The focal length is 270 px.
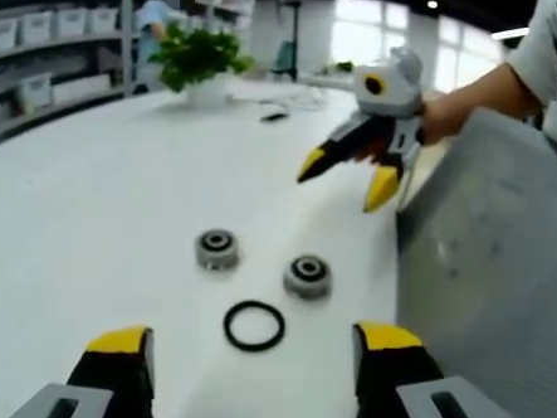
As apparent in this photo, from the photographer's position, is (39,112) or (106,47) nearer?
(39,112)

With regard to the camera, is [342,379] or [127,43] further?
[127,43]

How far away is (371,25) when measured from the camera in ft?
11.879

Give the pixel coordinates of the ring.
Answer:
(226,327)

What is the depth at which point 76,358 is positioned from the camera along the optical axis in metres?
0.131

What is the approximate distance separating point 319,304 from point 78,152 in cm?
57.8

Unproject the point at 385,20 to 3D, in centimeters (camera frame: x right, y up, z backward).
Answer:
(195.5, 319.5, -351.4)

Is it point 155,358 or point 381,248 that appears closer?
point 155,358

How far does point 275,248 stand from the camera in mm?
272

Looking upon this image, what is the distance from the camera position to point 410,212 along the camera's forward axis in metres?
0.348

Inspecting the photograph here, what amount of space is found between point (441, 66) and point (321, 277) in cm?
503.9

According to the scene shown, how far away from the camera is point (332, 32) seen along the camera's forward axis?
12.535ft

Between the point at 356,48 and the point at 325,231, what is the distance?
4.669 meters

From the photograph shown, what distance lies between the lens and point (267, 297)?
0.712 ft

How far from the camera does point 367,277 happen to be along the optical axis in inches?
9.67

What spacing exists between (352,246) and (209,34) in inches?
31.04

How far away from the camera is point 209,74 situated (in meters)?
0.751

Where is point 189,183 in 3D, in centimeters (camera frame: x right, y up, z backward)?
(-13.1, 3.8, -37.6)
